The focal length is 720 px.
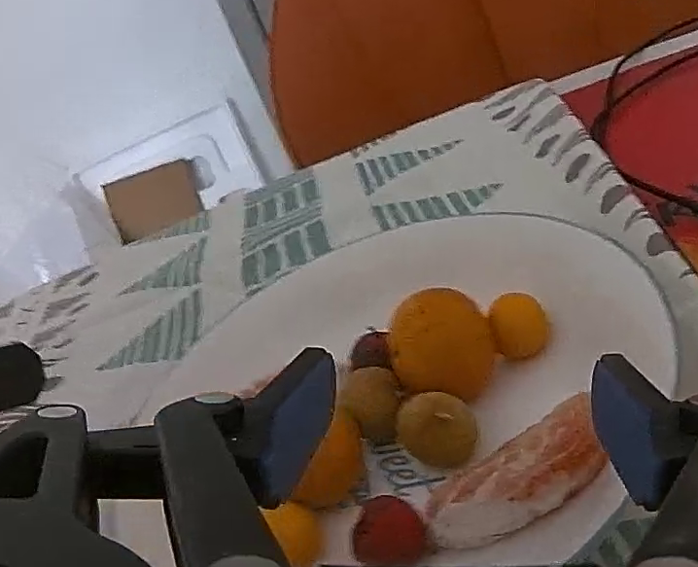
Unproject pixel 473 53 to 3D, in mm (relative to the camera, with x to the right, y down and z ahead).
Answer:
(130, -243, 736)

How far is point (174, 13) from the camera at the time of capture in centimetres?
159.8

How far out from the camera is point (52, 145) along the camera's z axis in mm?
1732

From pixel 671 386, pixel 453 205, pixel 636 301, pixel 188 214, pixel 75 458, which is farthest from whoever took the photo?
pixel 188 214

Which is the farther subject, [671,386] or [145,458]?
[671,386]

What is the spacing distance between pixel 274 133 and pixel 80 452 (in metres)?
1.72

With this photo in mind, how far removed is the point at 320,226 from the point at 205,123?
1.35 metres

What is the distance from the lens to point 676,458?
3.43 inches

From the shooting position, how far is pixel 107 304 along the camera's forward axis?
1.598 ft

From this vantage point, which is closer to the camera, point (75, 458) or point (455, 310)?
point (75, 458)

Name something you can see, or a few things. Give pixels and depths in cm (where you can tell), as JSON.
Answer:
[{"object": "black cable", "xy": [696, 47]}, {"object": "white plate", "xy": [595, 269], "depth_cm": 25.1}, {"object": "red fruit", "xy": [388, 528], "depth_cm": 21.1}]

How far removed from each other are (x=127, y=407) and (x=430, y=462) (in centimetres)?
18.7

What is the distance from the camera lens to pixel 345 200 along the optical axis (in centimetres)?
46.3

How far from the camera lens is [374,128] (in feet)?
2.33

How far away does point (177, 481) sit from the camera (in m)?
0.08

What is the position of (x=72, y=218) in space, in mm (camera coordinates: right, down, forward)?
(-665, -138, 1646)

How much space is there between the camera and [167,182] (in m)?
1.74

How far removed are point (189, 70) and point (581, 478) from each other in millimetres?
1636
